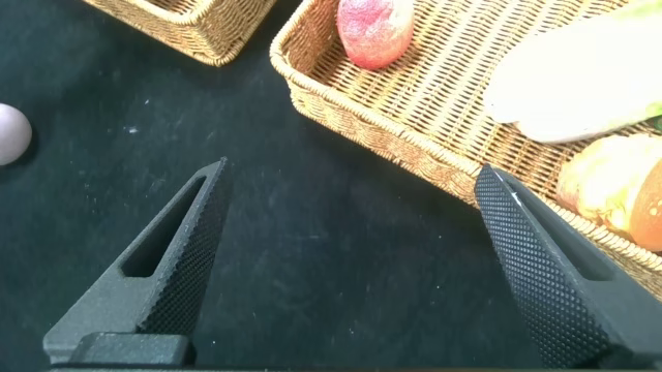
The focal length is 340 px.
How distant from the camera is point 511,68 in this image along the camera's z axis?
0.239 meters

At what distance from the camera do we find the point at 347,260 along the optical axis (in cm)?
28.3

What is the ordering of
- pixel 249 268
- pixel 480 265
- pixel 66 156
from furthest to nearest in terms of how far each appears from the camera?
pixel 66 156 > pixel 249 268 > pixel 480 265

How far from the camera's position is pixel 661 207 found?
0.198 meters

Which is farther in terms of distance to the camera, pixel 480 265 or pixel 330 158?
pixel 330 158

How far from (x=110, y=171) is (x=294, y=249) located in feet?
0.714

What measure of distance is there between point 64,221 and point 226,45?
0.804ft

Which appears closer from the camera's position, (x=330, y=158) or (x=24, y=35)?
(x=330, y=158)

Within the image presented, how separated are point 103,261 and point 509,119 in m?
0.376

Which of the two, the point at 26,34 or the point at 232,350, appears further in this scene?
the point at 26,34

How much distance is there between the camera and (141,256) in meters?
0.086

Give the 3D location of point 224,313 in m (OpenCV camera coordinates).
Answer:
(-0.089, 0.107, 0.288)

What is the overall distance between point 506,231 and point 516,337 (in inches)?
7.54

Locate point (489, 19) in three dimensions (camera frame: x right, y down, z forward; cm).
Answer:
(15.4, -16.4, 31.9)

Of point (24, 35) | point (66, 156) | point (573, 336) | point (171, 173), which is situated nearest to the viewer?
point (573, 336)

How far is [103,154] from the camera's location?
35.5 centimetres

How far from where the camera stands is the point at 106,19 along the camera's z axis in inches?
16.12

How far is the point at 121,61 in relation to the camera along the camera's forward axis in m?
0.387

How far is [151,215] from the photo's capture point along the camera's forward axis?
12.79 inches

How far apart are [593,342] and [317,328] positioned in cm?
22.8

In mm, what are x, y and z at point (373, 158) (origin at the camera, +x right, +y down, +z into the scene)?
(41, -28, 305)

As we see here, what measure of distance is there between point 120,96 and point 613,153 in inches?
17.75

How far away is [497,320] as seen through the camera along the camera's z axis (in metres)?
0.251
